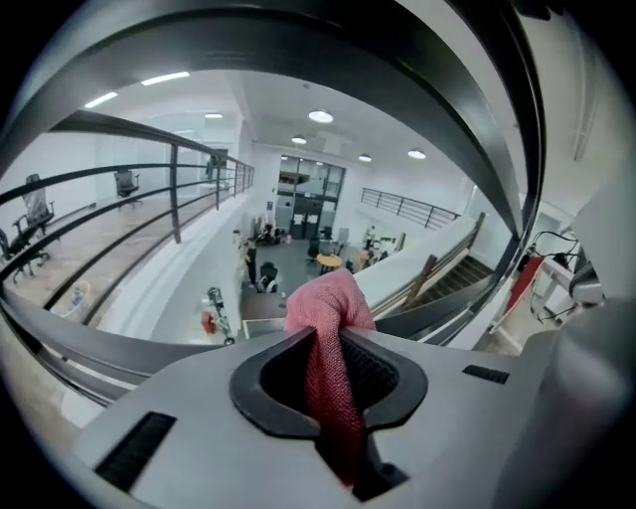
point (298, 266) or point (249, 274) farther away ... Point (298, 266).
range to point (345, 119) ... 4.4 metres.
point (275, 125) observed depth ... 5.2 metres.
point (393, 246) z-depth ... 10.4 metres.
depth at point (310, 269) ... 6.2 metres.
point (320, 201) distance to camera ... 8.2 metres.
